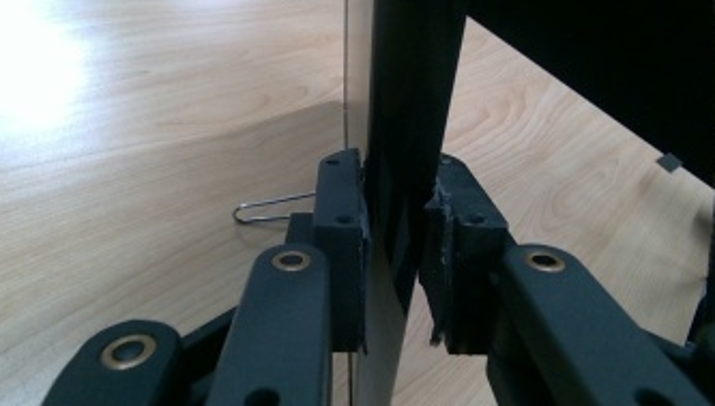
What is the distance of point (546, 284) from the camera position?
0.070 meters

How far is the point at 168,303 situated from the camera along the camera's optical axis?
0.237m

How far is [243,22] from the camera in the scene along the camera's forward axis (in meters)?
0.448

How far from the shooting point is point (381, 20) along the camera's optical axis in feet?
0.241

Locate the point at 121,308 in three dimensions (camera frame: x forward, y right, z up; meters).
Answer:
(0.227, -0.116, -0.052)

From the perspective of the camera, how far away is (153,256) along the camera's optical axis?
251mm

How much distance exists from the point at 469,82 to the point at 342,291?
48.9 centimetres

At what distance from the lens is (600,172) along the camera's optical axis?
0.489 metres

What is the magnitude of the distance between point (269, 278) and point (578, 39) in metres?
0.978

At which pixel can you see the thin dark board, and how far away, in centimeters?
[402, 87], 7.8 centimeters

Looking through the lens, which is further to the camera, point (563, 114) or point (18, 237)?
point (563, 114)

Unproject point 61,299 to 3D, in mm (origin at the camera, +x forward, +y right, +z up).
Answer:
(219, -142, -46)

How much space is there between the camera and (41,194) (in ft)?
0.823

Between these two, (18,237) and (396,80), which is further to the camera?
(18,237)

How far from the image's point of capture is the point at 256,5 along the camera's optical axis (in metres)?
0.480

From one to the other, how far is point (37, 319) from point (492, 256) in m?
0.218

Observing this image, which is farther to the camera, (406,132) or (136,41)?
(136,41)

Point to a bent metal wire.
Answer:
(269, 209)

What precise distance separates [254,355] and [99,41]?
381 millimetres
